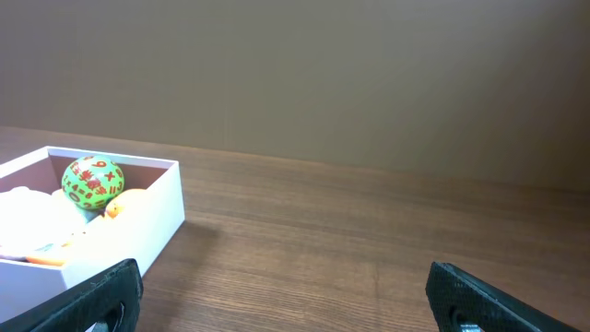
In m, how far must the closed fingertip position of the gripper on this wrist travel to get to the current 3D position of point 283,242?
0.311

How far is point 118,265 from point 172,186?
30.7 centimetres

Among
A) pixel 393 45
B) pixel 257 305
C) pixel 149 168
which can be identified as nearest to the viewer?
pixel 257 305

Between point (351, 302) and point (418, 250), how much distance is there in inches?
5.50

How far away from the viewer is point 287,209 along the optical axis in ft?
1.541

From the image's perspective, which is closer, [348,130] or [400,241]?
[400,241]

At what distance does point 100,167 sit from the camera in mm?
353

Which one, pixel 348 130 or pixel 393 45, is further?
pixel 348 130

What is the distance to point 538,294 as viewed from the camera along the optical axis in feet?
1.134

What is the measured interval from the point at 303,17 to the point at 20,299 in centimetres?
52.5

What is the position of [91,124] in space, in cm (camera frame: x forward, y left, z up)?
(68.0, 46.0, 9.2)

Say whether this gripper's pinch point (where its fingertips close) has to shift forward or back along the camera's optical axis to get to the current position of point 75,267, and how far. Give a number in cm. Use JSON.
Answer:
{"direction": "forward", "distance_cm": 13.1}

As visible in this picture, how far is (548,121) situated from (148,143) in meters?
0.804

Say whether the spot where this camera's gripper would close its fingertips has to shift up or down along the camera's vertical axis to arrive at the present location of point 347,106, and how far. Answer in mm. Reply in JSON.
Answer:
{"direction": "up", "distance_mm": 149}

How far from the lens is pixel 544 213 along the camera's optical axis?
1.690ft

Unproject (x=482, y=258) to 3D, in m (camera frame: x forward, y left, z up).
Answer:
(0.396, -0.254, -0.125)

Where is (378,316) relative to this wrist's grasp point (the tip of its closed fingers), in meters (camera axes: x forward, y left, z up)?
(0.209, -0.088, -0.120)

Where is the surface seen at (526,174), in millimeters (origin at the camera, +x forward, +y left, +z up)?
(594, -470, -20)

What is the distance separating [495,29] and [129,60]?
68.0cm

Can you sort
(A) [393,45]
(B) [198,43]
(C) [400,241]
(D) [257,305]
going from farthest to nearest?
(B) [198,43] > (A) [393,45] > (C) [400,241] > (D) [257,305]

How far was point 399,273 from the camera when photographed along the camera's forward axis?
0.362 metres

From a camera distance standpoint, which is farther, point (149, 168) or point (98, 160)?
point (149, 168)

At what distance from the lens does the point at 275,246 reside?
1.275ft

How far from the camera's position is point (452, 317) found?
0.273 feet

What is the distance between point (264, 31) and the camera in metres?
0.547

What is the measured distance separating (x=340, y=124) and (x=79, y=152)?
17.24 inches

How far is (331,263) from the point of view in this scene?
0.370 metres
